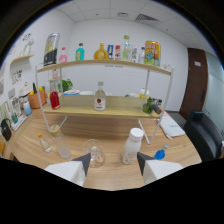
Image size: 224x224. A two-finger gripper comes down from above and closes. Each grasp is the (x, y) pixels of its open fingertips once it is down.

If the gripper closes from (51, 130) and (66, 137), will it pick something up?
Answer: Yes

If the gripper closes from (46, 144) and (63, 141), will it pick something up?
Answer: No

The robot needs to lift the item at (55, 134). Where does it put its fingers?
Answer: [[49, 139], [64, 132]]

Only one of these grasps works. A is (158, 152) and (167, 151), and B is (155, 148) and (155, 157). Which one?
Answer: A

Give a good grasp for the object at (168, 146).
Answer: [[158, 148], [166, 153]]

